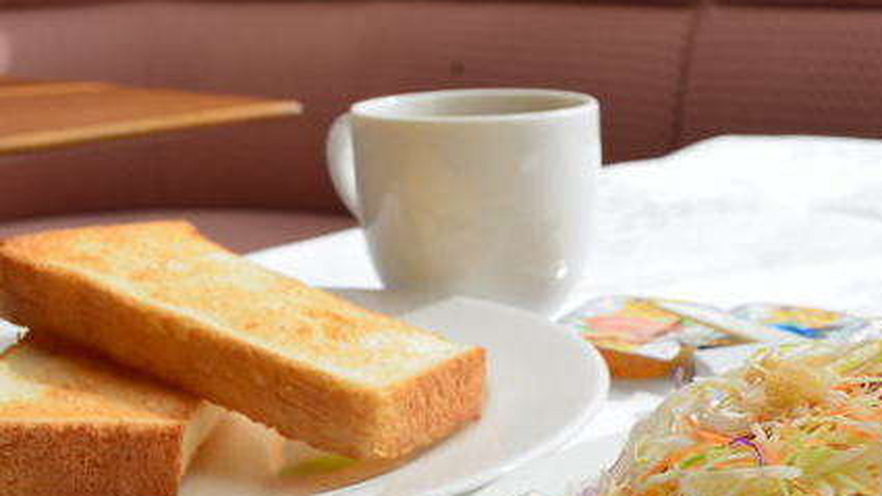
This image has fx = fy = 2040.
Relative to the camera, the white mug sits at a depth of 0.68 metres.
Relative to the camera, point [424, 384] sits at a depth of 0.55 metres.
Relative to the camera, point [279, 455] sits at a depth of 0.56 metres.
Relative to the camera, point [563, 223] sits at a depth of 0.70 metres.
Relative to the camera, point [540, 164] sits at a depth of 0.69 metres.
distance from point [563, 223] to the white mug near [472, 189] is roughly 0.04 metres
